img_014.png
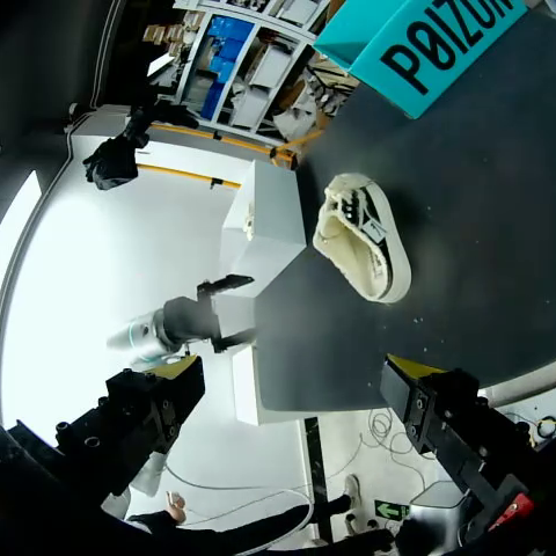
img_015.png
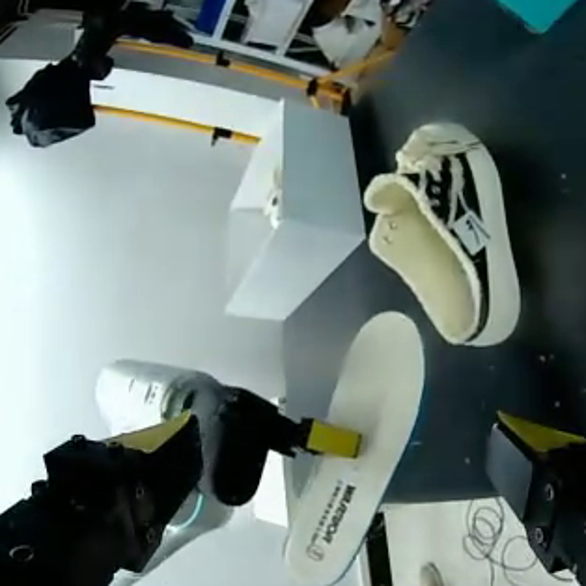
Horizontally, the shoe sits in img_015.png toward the right.
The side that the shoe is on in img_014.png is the right.
